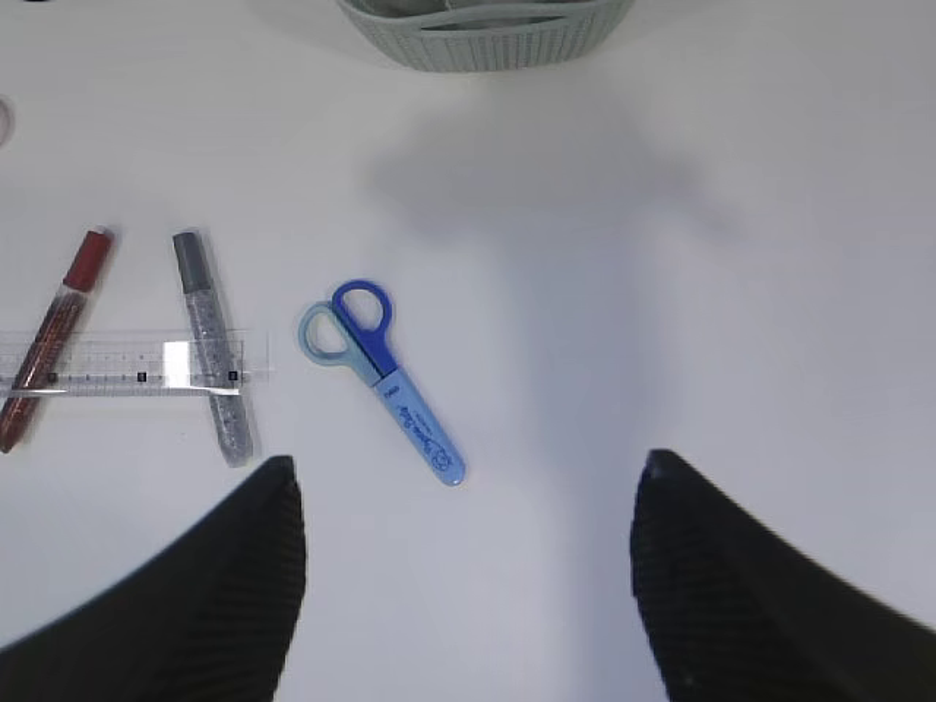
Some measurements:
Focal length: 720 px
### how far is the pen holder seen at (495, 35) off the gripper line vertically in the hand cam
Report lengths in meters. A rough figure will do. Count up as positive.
0.06

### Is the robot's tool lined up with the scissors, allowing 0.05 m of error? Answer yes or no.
No

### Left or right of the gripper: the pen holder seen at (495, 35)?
right

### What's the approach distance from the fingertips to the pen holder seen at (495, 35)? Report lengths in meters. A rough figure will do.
0.25

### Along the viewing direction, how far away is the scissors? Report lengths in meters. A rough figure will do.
0.39

